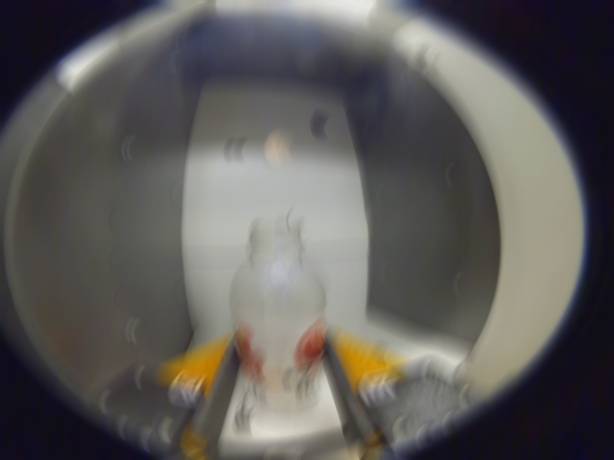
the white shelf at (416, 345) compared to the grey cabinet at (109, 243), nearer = the grey cabinet
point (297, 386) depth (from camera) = 9.7 cm
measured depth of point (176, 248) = 25.2 cm
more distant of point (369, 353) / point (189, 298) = point (189, 298)
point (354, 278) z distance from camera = 41.4 cm
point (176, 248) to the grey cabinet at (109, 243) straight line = 17.4 cm
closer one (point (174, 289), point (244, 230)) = point (174, 289)
